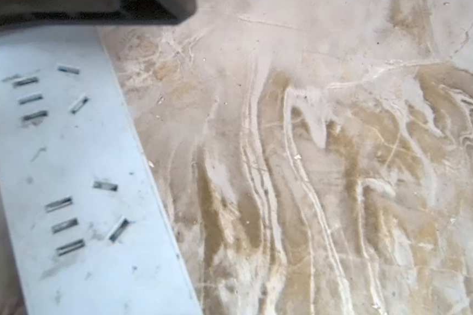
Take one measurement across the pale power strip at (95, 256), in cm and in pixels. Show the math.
True span ≈ 4.3 cm
Endpoints: (18, 275), (174, 238)
Span in the image = √((174 - 18)² + (275 - 238)²) = 160 px
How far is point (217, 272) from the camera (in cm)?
13.3
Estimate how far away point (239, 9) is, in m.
0.182
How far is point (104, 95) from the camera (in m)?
0.129
